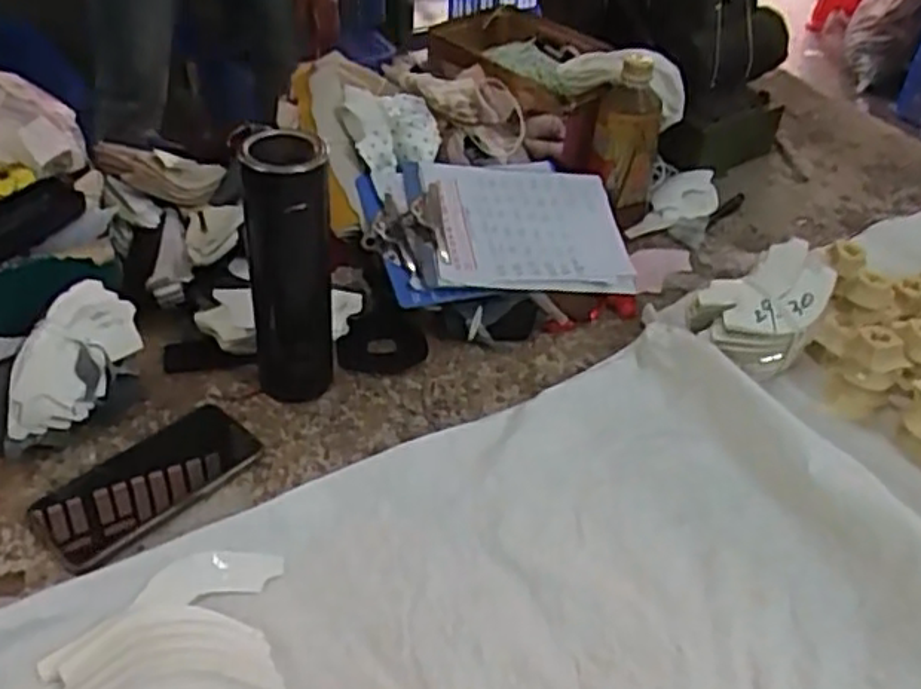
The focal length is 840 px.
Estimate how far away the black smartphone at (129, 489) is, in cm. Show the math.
Edges: (50, 548), (241, 424)
Actual size across the line of sight ≈ 17.4 cm
Apparent size = √((241 - 50)² + (548 - 424)²) = 228 px
Depth = focal length × actual size / apparent size = 840 × 17.4 / 228 = 64.1 cm
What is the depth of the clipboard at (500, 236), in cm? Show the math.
Edges: (397, 206), (613, 215)
Actual size across the line of sight ≈ 21.6 cm
Apparent size = √((613 - 397)² + (215 - 206)²) = 216 px
Depth = focal length × actual size / apparent size = 840 × 21.6 / 216 = 84.0 cm
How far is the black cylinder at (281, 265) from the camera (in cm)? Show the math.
Edges: (275, 128), (307, 401)
Actual size across the line of sight ≈ 22.0 cm
Apparent size = √((307 - 275)² + (401 - 128)²) = 275 px
Depth = focal length × actual size / apparent size = 840 × 22.0 / 275 = 67.2 cm
